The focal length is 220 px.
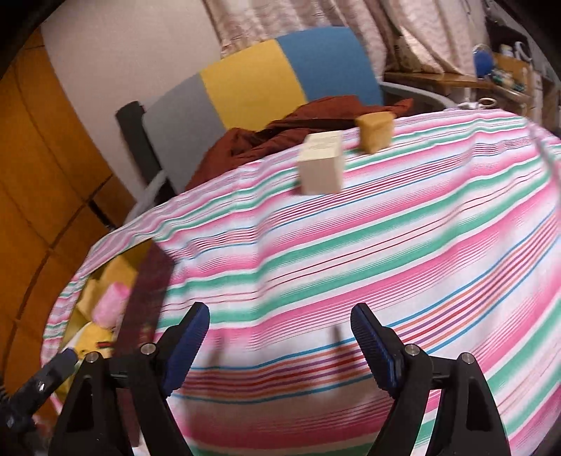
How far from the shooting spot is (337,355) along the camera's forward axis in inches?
5.24

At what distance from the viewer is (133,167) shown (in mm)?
1127

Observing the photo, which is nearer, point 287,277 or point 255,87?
point 287,277

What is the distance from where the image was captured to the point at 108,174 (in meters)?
1.03

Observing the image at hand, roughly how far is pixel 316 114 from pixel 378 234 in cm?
43.7

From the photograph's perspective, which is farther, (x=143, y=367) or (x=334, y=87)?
(x=334, y=87)

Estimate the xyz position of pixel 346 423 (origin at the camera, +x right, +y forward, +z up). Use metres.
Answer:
(0.043, 0.097, -0.113)

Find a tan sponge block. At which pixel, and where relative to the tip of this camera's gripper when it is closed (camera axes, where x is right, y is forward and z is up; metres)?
[375,132], offset (0.143, 0.139, 0.207)

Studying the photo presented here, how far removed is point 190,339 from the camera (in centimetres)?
8.9

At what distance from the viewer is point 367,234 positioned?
0.648 ft

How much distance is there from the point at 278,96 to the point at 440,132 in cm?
70.5

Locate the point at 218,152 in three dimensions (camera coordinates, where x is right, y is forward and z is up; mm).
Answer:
(-169, 548, 261)

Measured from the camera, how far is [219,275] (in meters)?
0.23

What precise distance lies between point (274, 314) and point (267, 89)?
0.91 meters

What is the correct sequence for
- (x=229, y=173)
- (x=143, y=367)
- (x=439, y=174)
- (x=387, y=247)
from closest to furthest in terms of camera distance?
1. (x=143, y=367)
2. (x=387, y=247)
3. (x=439, y=174)
4. (x=229, y=173)

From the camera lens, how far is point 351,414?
10.0 centimetres

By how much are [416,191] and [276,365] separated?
23.4cm

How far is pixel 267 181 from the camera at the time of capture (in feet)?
1.12
